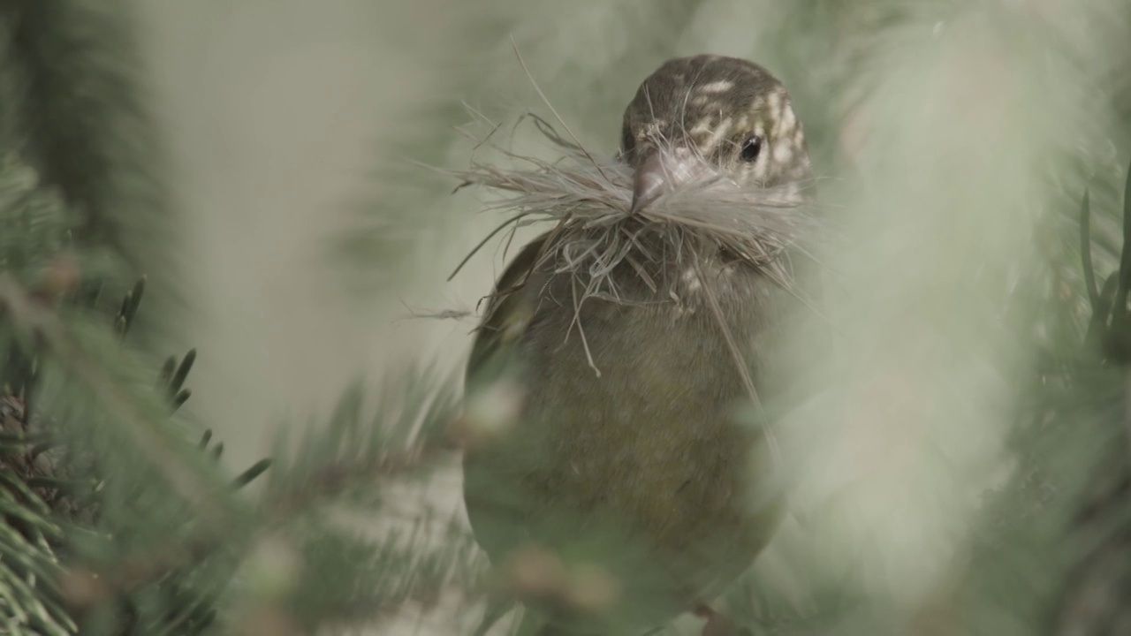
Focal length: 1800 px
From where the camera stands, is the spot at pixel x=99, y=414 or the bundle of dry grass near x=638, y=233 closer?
spot at pixel x=99, y=414
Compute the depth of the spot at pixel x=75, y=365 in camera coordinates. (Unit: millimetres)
183
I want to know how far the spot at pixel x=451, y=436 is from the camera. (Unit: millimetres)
188
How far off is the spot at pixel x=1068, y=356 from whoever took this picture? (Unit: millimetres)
175
